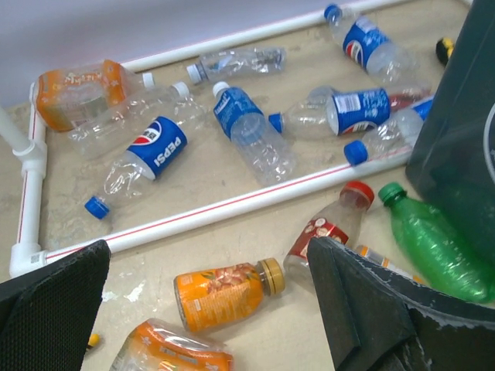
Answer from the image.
sideways offset of the red-labelled bottle seen at [335, 223] from fingertips: Right by 12.6 cm.
the orange juice bottle seen at [219, 294] along-axis offset from the jaw tips: 6.7 cm.
the red-labelled bottle seen at [335, 223] forward separation from fingertips along the approach axis: 14.3 cm.
jaw tip to the green bottle seen at [458, 274] distance: 31.1 cm.
